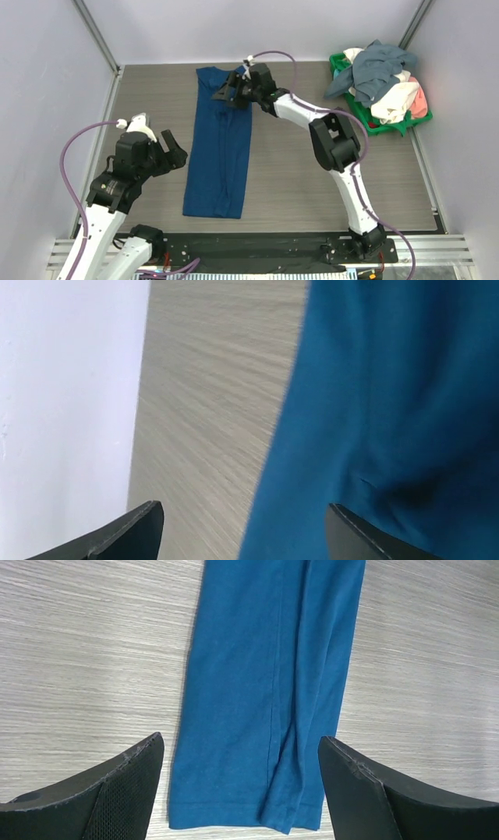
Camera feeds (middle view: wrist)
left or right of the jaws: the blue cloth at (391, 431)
right

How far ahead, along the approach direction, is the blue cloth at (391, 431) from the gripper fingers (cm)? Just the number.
4.6

